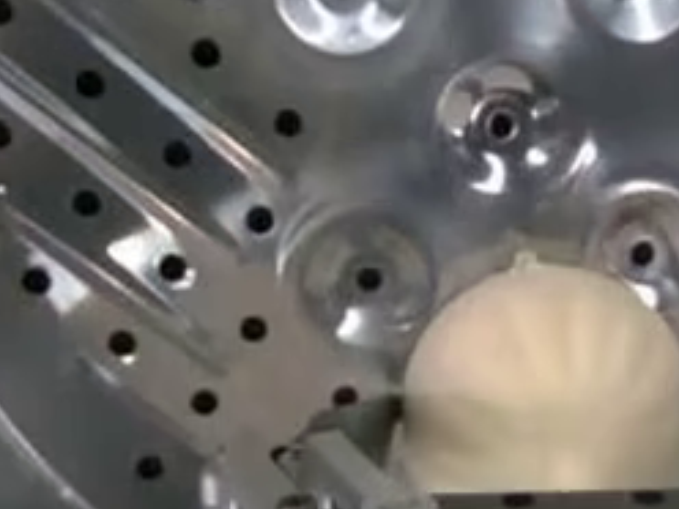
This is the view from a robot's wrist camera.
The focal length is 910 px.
Input: i need the depth for the spot at pixel column 617, row 409
a. 8.5 in b. 3.7 in c. 5.6 in
Output: a
Input: i need the depth for the spot at pixel column 562, row 231
a. 9.3 in b. 16.5 in
Output: a
Input: i need the depth for the spot at pixel column 245, row 9
a. 4.5 in b. 8.8 in c. 2.2 in
Output: b
Input: i need the depth for the spot at pixel column 518, row 184
a. 29.9 in b. 9.2 in c. 16.6 in
Output: b
